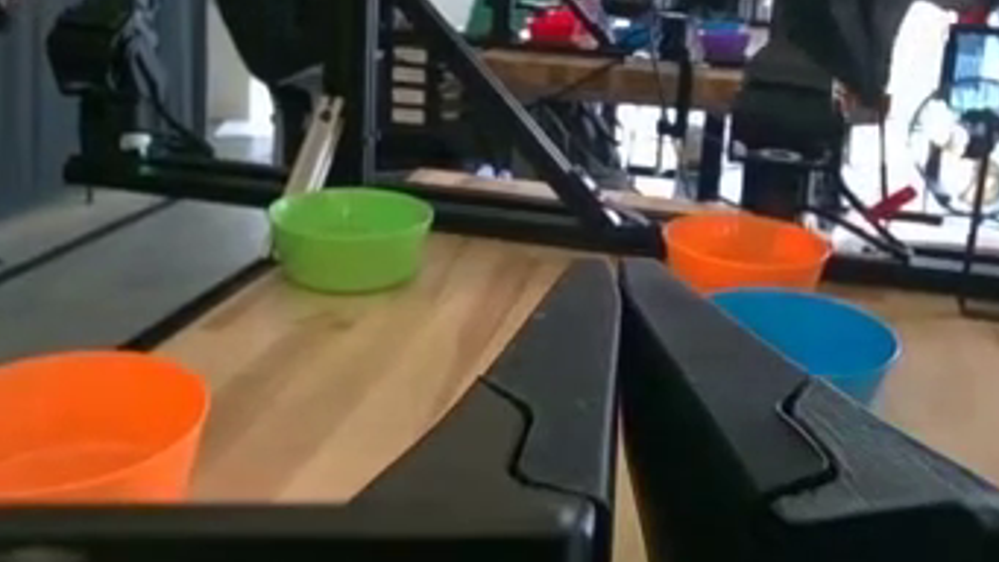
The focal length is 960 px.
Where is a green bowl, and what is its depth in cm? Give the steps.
Pixel: (347, 229)
Edges: (273, 240), (423, 240)
Apparent size = 423 - 273 = 150 px
Actual size ≈ 10.6 cm
Depth = focal length * actual size / apparent size = 960 * 10.6 / 150 = 67.8 cm
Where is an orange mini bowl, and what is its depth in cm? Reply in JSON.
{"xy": [71, 428], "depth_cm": 43.8}
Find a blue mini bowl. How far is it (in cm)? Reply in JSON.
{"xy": [795, 311], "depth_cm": 56.4}
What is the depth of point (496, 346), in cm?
59.9
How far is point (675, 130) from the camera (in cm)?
169.7
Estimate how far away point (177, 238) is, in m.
3.173
